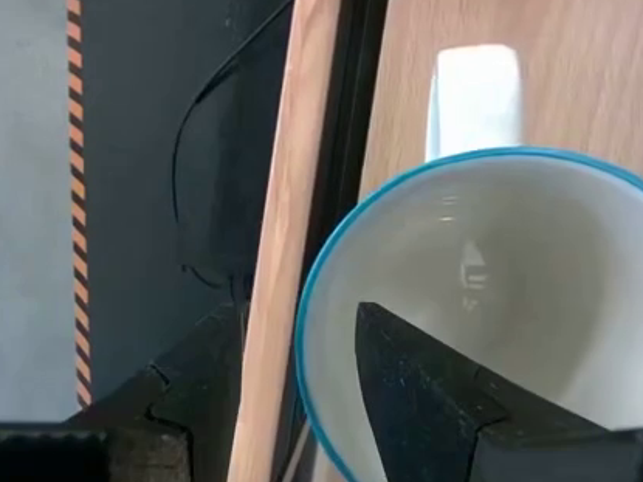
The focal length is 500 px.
[request] From the camera's view, does the white mug seen at (527, 251) add to the count of things on the gripper's left side?
a: yes b: no
[reply] b: no
[request] In a top-to-bottom list of what's in the photo, would the white mug seen at (527, 251) be placed ahead of the handle seen at (476, 84)?
a: yes b: no
[reply] b: no
